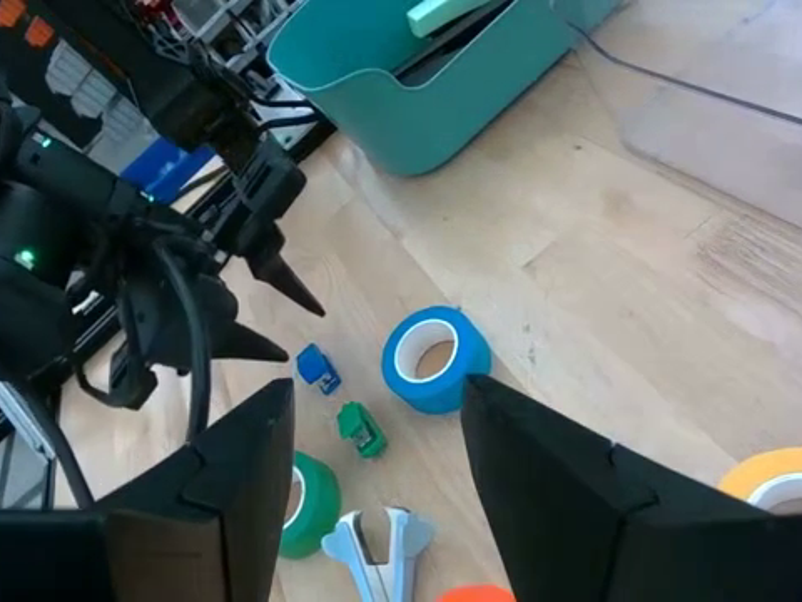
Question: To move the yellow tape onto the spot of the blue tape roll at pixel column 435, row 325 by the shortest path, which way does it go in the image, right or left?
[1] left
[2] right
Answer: 1

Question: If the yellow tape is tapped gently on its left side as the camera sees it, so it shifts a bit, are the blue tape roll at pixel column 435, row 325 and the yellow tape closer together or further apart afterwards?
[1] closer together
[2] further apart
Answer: 2

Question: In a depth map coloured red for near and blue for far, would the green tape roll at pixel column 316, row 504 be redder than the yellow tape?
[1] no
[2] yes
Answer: 1

